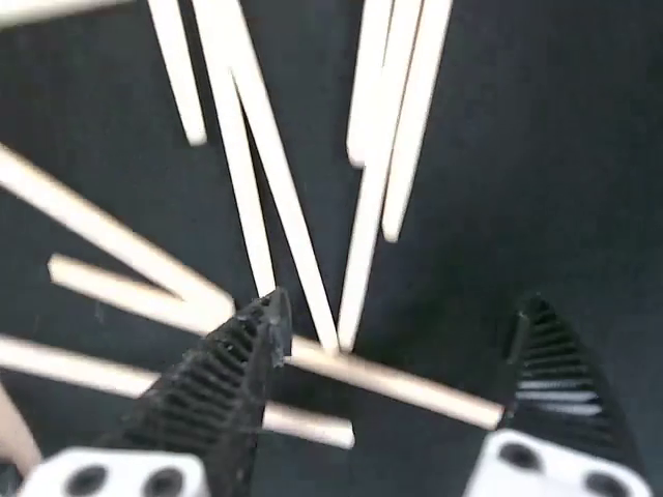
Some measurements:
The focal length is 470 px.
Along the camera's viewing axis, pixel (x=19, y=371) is 14.5 centimetres out.
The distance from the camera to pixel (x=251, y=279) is 14.2 centimetres.
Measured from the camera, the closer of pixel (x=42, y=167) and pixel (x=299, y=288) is pixel (x=42, y=167).
